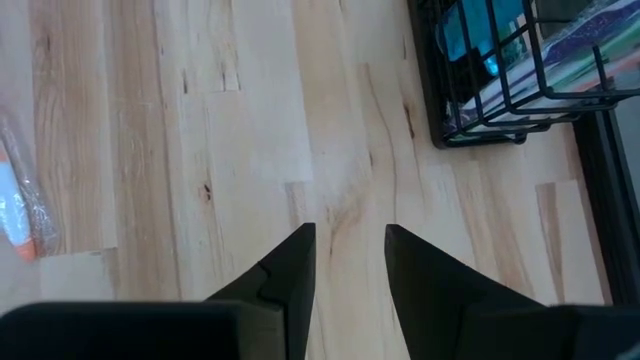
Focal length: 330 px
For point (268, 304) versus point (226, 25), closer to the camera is point (268, 304).
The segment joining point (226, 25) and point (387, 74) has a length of 12.6 centimeters.
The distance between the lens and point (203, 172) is 21.9 centimeters.
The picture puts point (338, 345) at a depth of 21.9 centimeters.
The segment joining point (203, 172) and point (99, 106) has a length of 8.1 centimeters.
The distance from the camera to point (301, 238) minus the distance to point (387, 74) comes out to -16.1 centimeters.
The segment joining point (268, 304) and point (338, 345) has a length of 18.6 centimeters.
